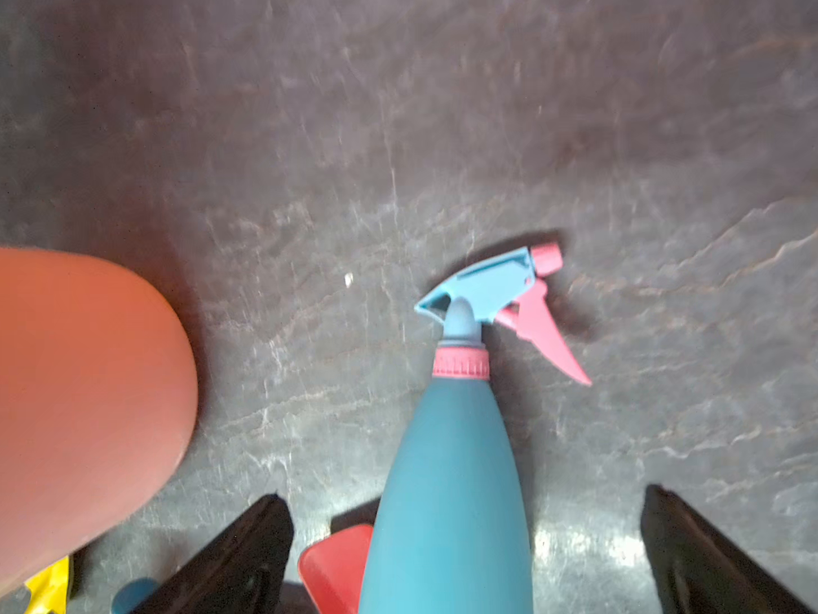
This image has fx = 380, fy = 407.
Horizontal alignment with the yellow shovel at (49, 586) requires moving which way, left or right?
left
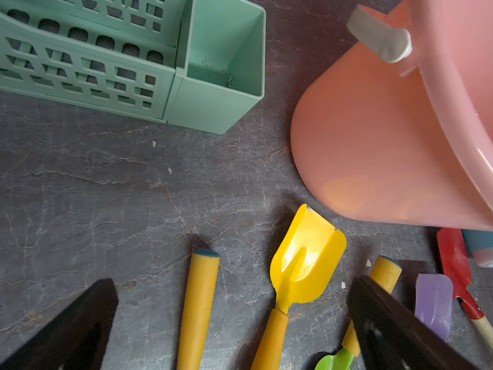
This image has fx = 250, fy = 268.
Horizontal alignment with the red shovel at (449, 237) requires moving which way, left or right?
right
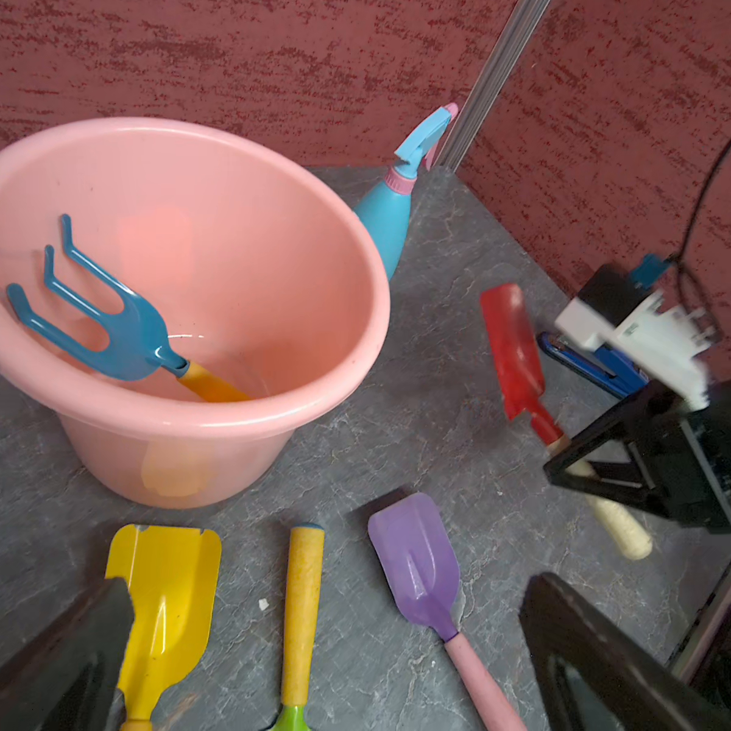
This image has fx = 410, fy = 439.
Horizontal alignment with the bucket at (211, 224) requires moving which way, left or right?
left
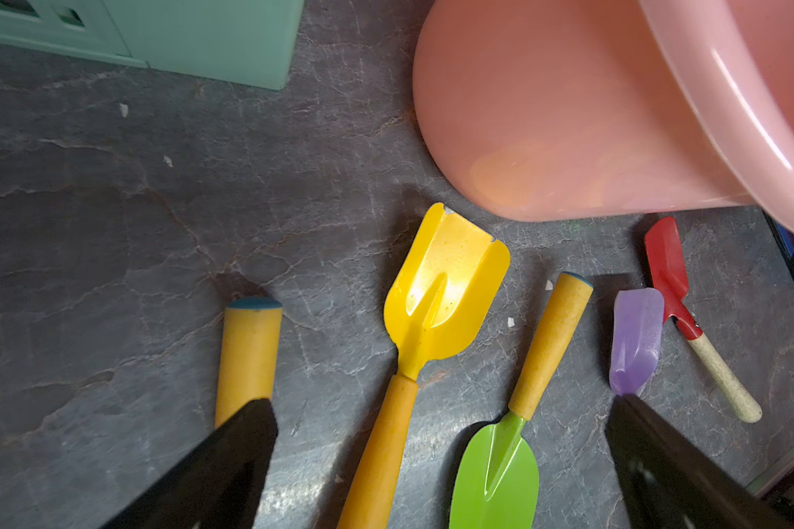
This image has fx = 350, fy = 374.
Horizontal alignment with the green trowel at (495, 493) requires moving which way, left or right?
right
